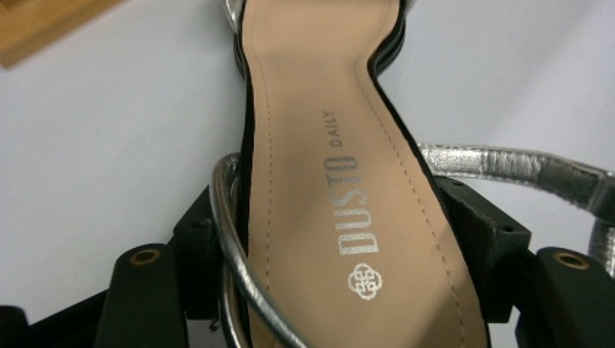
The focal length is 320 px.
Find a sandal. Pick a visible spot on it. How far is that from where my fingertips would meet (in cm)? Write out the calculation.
Where the fingertips would meet: pixel (336, 192), depth ≈ 11.2 cm
Sandal: pixel (356, 257), depth ≈ 7.4 cm
Forward = object depth - fingertip depth = 7.4 - 11.2 = -3.8 cm
Right of the fingertips ≈ 0.1 cm
Down from the fingertips ≈ 1.3 cm
Straight-line distance = √(forward² + right² + down²) = √((-3.8)² + 0.1² + 1.3²) = 4.0 cm
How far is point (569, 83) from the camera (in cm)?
16.7
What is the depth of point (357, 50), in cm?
14.5
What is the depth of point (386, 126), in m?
0.100
